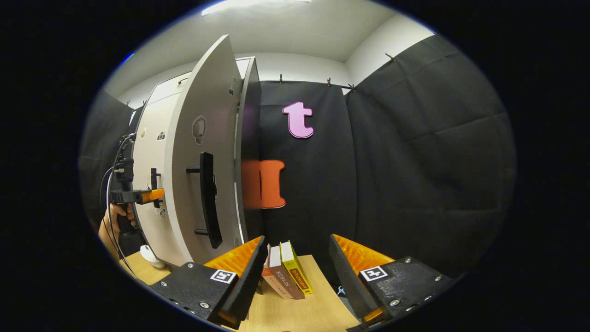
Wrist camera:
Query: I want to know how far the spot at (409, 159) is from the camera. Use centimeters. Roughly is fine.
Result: The spot at (409, 159) sits about 57 centimeters away.
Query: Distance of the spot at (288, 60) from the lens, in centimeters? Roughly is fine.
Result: 164 centimeters or so.
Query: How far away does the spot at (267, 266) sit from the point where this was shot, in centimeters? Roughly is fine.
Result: 35 centimeters.
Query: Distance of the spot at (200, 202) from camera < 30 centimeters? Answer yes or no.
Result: yes
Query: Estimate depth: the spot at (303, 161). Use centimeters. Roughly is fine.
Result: 94 centimeters from the camera.
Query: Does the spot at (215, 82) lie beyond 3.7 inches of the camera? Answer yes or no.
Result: yes
